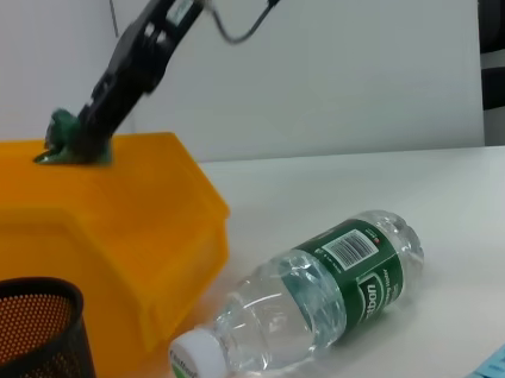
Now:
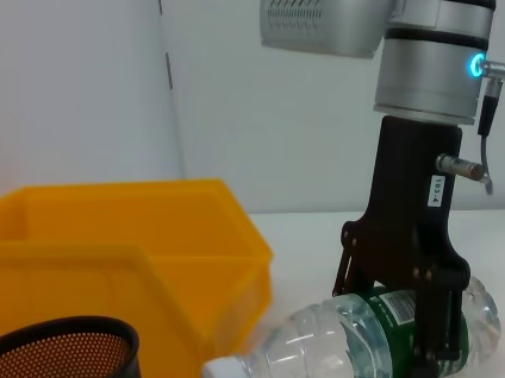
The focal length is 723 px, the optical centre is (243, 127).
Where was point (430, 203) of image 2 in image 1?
moved
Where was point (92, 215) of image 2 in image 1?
[36, 172]
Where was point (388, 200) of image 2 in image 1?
moved
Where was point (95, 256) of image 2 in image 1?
[37, 214]
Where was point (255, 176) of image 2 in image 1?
[207, 125]
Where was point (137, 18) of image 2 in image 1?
out of view
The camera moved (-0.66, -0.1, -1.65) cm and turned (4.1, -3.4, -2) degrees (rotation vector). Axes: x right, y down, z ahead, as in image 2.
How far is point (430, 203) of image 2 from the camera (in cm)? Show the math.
In image 1: it moved, so can't triangulate
Depth by eye ≈ 39.3 cm
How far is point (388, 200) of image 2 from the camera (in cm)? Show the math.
In image 1: it moved, so can't triangulate
Depth by eye ≈ 40.8 cm
